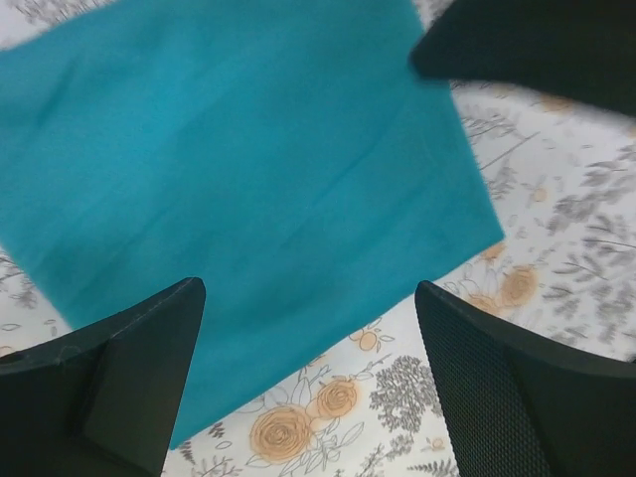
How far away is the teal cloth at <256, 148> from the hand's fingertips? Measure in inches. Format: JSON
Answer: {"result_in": 3.4}
